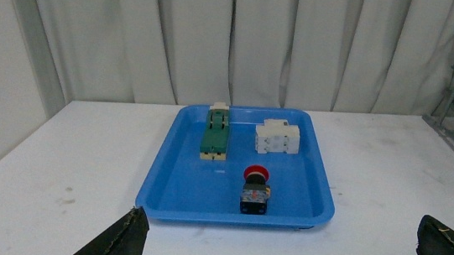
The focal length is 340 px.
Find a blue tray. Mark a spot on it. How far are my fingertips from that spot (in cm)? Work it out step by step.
Where the fingertips would meet: pixel (275, 212), depth ≈ 10.2 cm
Blue tray: pixel (185, 189), depth ≈ 51.3 cm
Ahead = object depth - fingertip depth = 51.3 - 10.2 = 41.1 cm
Right of the fingertips ≈ -10.2 cm
Down from the fingertips ≈ 5.1 cm
Straight-line distance = sqrt(ahead^2 + right^2 + down^2) = sqrt(41.1^2 + (-10.2)^2 + 5.1^2) = 42.7 cm
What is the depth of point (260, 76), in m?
0.696
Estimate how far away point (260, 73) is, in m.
0.690
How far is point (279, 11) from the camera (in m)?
0.612
